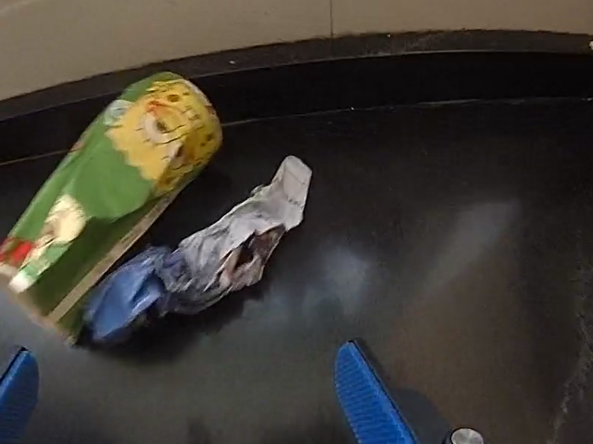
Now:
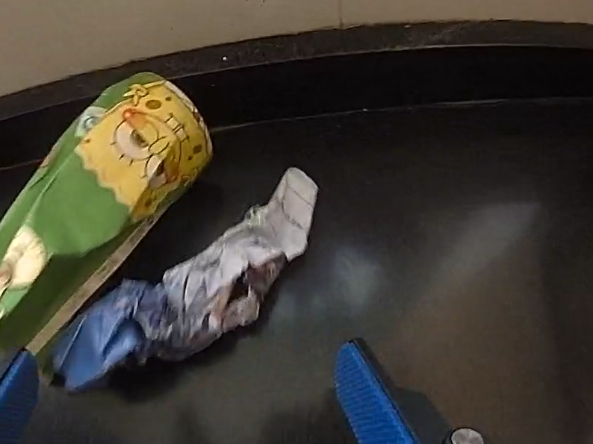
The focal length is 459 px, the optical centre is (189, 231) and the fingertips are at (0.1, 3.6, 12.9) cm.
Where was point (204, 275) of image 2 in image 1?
[216, 241]
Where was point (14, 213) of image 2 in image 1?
[50, 188]
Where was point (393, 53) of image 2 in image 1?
[376, 58]
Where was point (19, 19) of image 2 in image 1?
[50, 24]
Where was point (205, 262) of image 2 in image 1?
[216, 230]
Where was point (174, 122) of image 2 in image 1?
[191, 113]
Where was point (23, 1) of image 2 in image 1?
[55, 8]
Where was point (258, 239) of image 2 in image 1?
[261, 213]
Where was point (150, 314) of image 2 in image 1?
[171, 271]
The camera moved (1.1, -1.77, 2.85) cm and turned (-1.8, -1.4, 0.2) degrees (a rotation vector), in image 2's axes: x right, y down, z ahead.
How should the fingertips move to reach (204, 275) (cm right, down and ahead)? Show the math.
In image 1: (216, 241)
Lens distortion: small
Without the rotation = (216, 241) rotated by (1.8, 1.4, -0.2) degrees = (227, 226)
Parallax in y = 226 - 275 = -49 px
Pixels from centre = 226 - 231 = -5 px
Depth = (focal length * move down - pixels from centre * move ahead) / parallax = (459 * (-1.77) - (-5) * 2.85) / (-49) = (-812.43 - (-14.25)) / (-49) = -798.18 / (-49) = 16.3 cm
Right of the camera = (x - centre x) * depth / focal length = (204 - 189) * 16.3 / 459 = 0.5 cm
Down from the camera = (y - centre y) * depth / focal length = (275 - 231) * 16.3 / 459 = 1.6 cm
From the fingertips = (right, down, depth) - fingertips = (0.5, 1.6, 16.3) - (0.1, 3.6, 12.9) = (0.4, -2.0, 3.4) cm
If I closed now, would that point be between the fingertips? no
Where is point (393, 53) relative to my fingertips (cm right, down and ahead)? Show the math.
In image 1: (376, 58)
Lens distortion: large, but it has little effect on this depth
Without the rotation = (376, 58) rotated by (1.8, 1.4, -0.2) degrees = (391, 39)
Parallax in y = 39 - 53 = -14 px
Pixels from centre = 39 - 231 = -192 px
Depth = (focal length * move down - pixels from centre * move ahead) / parallax = (459 * (-1.77) - (-192) * 2.85) / (-14) = (-812.43 - (-547.2)) / (-14) = -265.23 / (-14) = 18.9 cm
Right of the camera ≈ 9.6 cm
Down from the camera ≈ -8.4 cm
From the fingertips = (right, down, depth) - fingertips = (9.6, -8.4, 18.9) - (0.1, 3.6, 12.9) = (9.5, -12.0, 6.0) cm
If I closed now, would that point be between the fingertips? no
